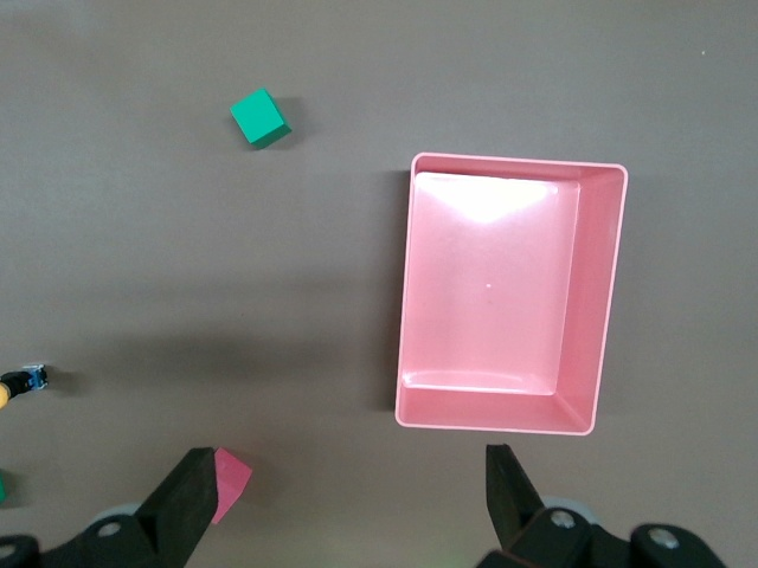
(1) Scanning the photo from the right edge inward, does the green cube at (258, 120) show up earlier than the button at (10, 386)?
Solution: Yes
(2) If the button at (10, 386) is nudged a bit to the right in the camera view, does the horizontal gap between it and the green cube at (258, 120) shrink?
Solution: Yes
(3) Which way should the pink bin at (604, 297) be pushed to move it toward the middle of the photo, left or right?
Solution: Left
(4) If fog creeps into the image from the top edge, which of the green cube at (258, 120) or the button at (10, 386) is swallowed first?
Solution: The green cube
